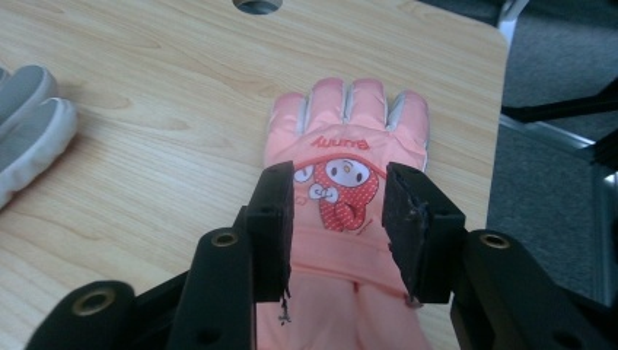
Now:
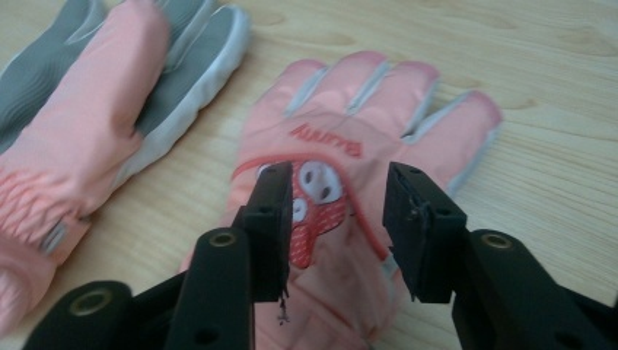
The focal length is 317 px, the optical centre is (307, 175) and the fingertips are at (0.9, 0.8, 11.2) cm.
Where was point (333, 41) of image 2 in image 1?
[169, 126]
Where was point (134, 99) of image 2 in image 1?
out of view
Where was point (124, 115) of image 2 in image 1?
out of view
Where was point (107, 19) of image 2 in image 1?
out of view
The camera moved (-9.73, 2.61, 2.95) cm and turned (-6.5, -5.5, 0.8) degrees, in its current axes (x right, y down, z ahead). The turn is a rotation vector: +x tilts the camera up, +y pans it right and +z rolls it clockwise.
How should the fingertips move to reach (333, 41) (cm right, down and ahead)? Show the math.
Same point in image 1: (169, 126)
Lens distortion: small
Without the rotation = (169, 126) rotated by (6.5, 5.5, -0.8) degrees = (200, 93)
Shift in x = 200 - 333 = -133 px
Pixels from centre = 200 - 307 = -107 px
Depth = (focal length × move right - pixels from centre × move ahead) / shift = (317 × (-9.73) - (-107) × 2.95) / (-133) = (-3084.41 - (-315.65)) / (-133) = -2768.76 / (-133) = 20.8 cm
Right of the camera = (x - centre x) × depth / focal length = (333 - 307) × 20.8 / 317 = 1.7 cm
Down from the camera = (y - centre y) × depth / focal length = (41 - 175) × 20.8 / 317 = -8.8 cm
Offset = (right, down, depth) - fingertips = (1.7, -8.8, 20.8) - (0.9, 0.8, 11.2) = (0.8, -9.6, 9.6) cm
Is that point where the fingertips would close? no
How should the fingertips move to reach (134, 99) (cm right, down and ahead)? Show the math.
Same point in image 1: out of view, so can't triangulate
Depth ≈ 14.6 cm
Right of the camera = (x - centre x) × depth / focal length = (134 - 307) × 14.6 / 317 = -8.0 cm
Down from the camera = (y - centre y) × depth / focal length = (99 - 175) × 14.6 / 317 = -3.5 cm
Offset = (right, down, depth) - fingertips = (-8.0, -3.5, 14.6) - (0.9, 0.8, 11.2) = (-8.9, -4.3, 3.4) cm
Is that point where the fingertips would close? no
